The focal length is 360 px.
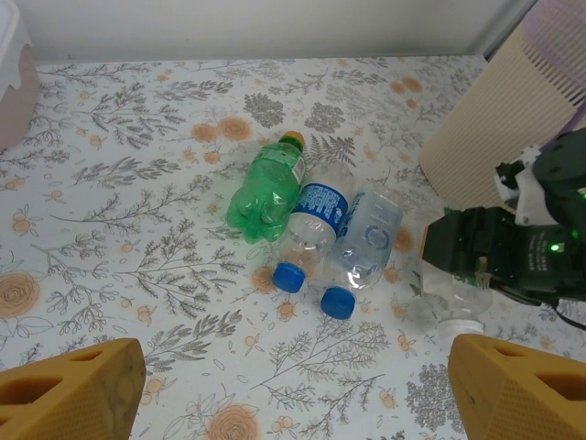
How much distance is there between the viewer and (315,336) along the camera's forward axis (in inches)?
14.33

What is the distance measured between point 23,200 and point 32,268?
7.2cm

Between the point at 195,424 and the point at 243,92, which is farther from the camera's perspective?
the point at 243,92

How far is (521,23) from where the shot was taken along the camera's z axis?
377mm

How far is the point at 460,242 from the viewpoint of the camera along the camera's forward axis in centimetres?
32.9

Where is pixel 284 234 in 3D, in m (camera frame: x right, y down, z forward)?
(-0.005, 0.014, 0.368)

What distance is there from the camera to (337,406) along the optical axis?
338 millimetres

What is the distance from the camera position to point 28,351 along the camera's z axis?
0.287m

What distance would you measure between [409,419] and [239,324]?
0.631 ft

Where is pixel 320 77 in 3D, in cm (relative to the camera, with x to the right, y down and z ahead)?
(5.0, -22.6, 56.9)

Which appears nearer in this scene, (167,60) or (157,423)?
(157,423)

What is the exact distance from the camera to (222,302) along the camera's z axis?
35.2cm

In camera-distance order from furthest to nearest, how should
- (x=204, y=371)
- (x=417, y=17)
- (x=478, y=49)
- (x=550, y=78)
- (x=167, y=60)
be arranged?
1. (x=478, y=49)
2. (x=417, y=17)
3. (x=167, y=60)
4. (x=550, y=78)
5. (x=204, y=371)

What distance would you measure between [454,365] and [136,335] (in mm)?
293

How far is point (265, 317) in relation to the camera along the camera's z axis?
0.358 m

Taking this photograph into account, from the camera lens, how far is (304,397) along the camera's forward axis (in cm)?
33.3

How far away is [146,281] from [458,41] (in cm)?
80.7

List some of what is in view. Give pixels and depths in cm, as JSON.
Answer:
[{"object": "green bottle", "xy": [268, 188], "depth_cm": 35.2}, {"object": "bin", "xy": [499, 119], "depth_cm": 40.6}]
